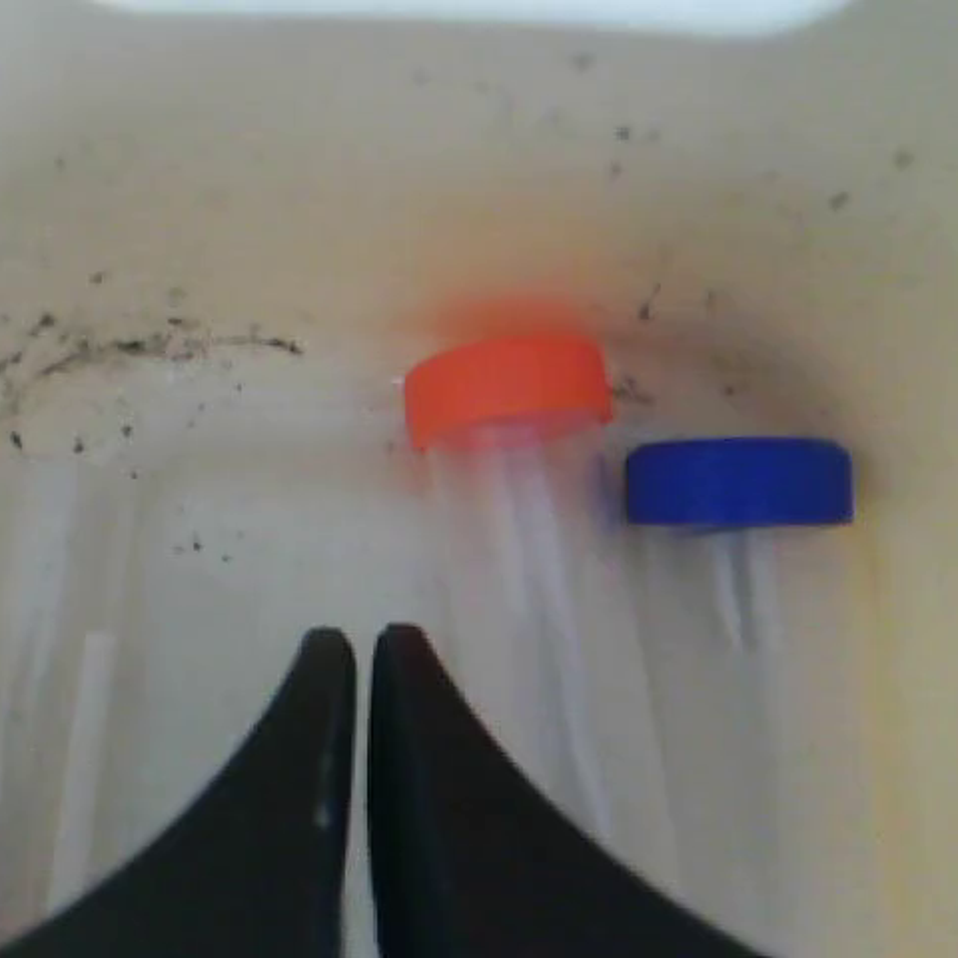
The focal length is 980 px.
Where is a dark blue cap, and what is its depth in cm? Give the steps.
Location: (739, 479)
Endpoints: (739, 438), (739, 525)
Apparent span = 525 - 438 = 87 px
Real span ≈ 1.4 cm
Distance from the camera = focal length × real span / apparent span = 980 × 1.4 / 87 = 15.8 cm
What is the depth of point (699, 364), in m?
0.172
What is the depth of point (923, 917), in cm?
15.6
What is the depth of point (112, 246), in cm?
15.0
